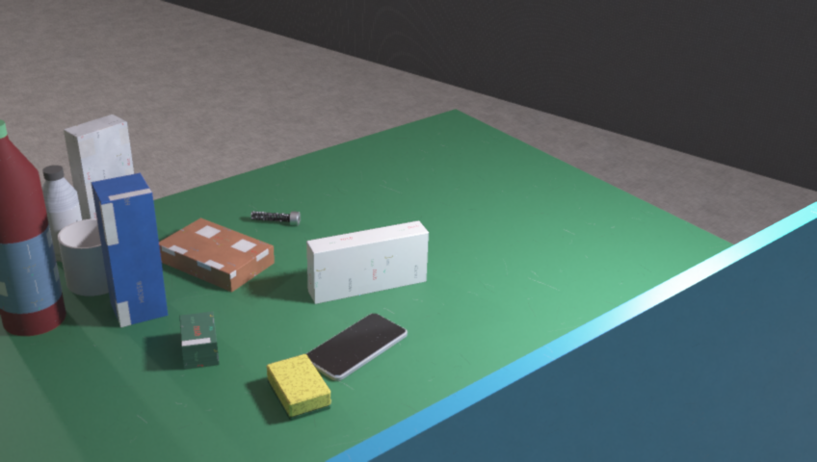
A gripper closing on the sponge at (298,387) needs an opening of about 0.06 meters.
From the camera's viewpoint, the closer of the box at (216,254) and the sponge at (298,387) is the sponge.
